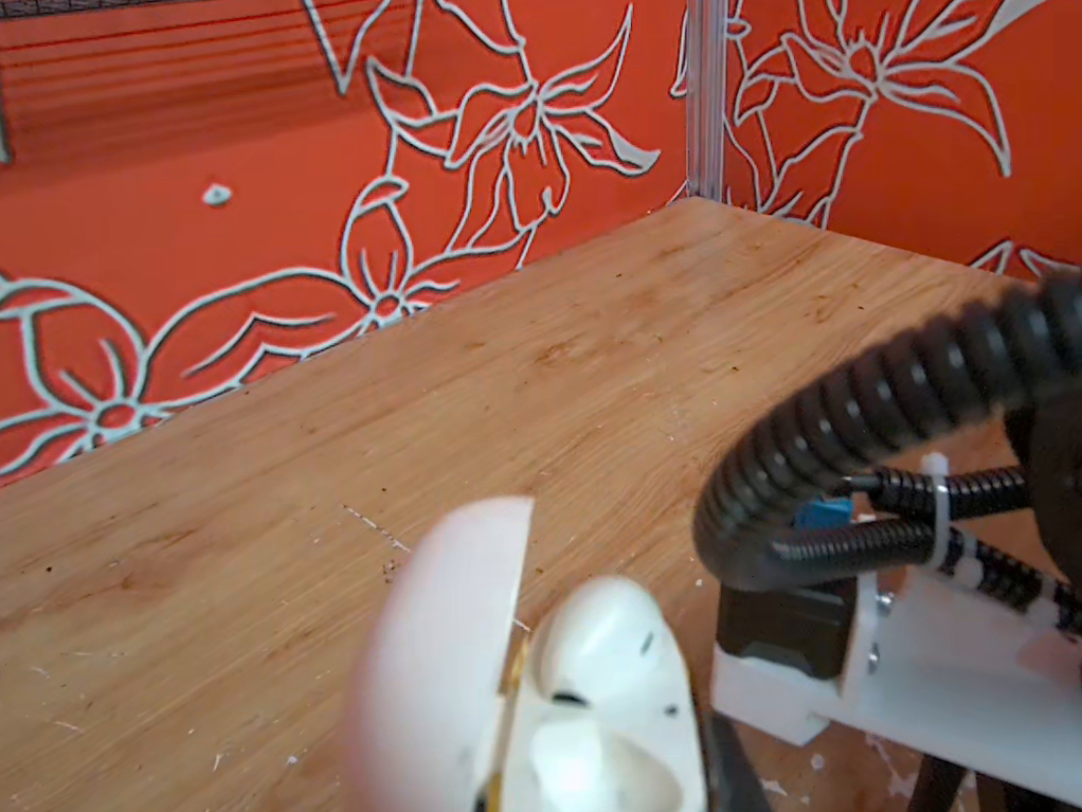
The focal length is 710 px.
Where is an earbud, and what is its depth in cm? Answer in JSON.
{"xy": [603, 643], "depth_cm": 8.5}
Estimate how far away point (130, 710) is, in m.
0.330
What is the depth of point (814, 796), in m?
0.280
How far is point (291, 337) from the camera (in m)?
0.626
